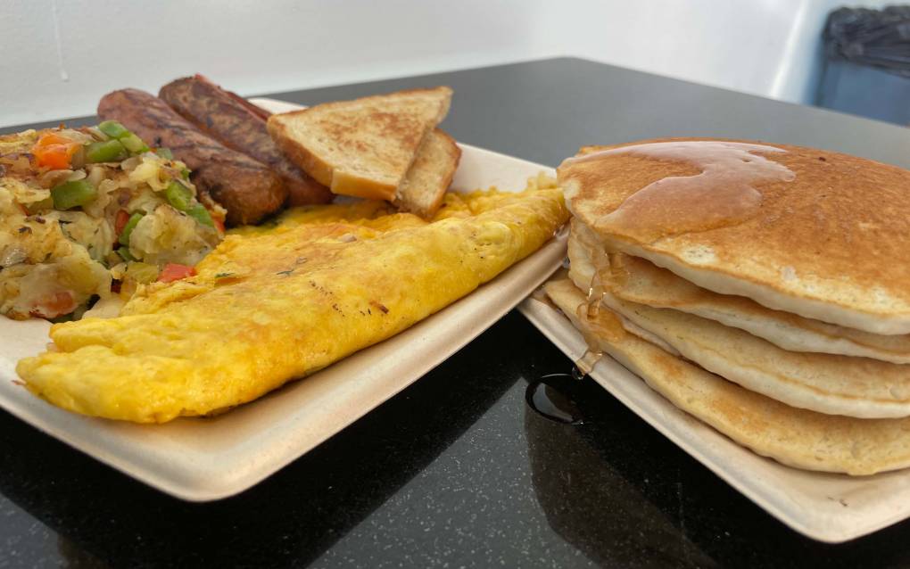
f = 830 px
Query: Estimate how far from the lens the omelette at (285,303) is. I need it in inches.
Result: 9.9 in
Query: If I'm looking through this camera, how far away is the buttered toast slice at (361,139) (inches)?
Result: 16.5 in
